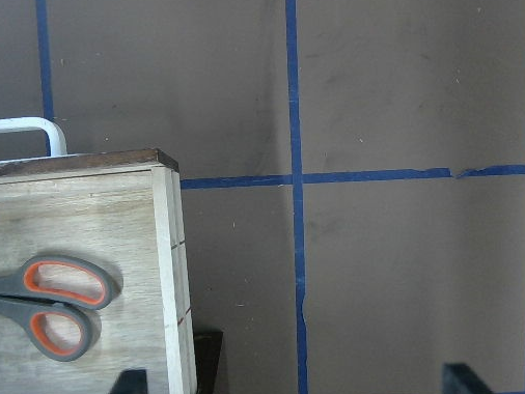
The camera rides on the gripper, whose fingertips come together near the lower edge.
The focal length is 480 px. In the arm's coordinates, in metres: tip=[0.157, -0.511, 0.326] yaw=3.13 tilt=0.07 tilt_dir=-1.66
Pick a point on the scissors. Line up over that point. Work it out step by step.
Scissors: at (42, 296)
Spot straight below the gripper: (268, 247)
Offset right in the image: about -0.173 m
Offset up in the image: about -0.015 m
Image right, in the arm's axes = (cos(yaw), sin(yaw)) = (cos(3.13), sin(3.13)) = (-1.000, 0.012)
Image up, in the arm's axes = (-sin(yaw), cos(yaw)) = (-0.012, -1.000)
Move = offset right * image right + offset up * image up = -0.173 * (-1.000, 0.012) + (-0.015) * (-0.012, -1.000) = (0.173, 0.013) m
Target = tip + move = (0.157, -0.511) + (0.173, 0.013) = (0.330, -0.498) m
Length of the move = sqrt(0.173^2 + 0.013^2) = 0.173 m
Lined up to begin with (within 0.02 m)? 0.173 >= 0.02, so no
